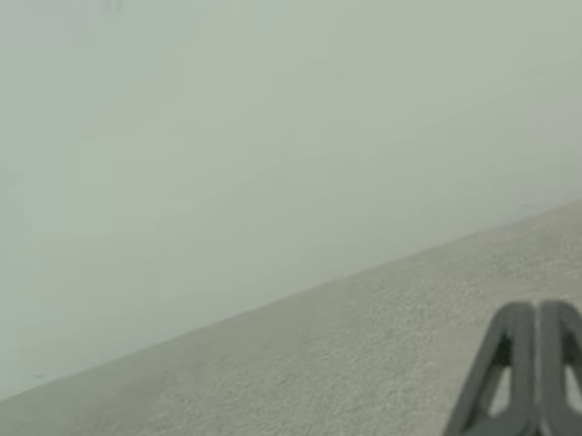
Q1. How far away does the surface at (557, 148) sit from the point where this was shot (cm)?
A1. 65.0

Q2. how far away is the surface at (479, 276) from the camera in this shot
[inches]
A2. 17.0

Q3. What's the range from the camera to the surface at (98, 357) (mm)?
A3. 980

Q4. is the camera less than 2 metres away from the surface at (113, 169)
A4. yes

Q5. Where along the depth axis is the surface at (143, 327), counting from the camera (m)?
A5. 0.928

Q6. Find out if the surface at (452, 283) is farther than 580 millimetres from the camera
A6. no

